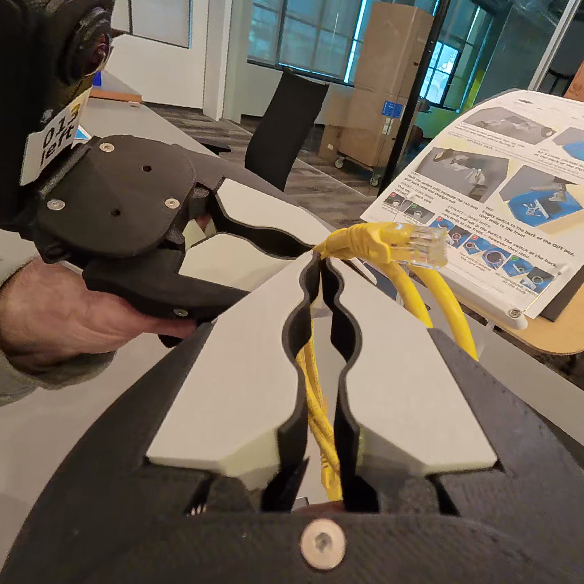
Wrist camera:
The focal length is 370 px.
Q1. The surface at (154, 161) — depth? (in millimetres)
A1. Close to 177 millimeters.

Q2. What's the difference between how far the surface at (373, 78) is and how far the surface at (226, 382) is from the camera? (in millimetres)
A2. By about 3631 millimeters.

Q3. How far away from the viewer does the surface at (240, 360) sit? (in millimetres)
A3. Roughly 86 millimeters from the viewpoint.

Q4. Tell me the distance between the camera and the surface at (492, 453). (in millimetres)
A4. 63 millimeters.

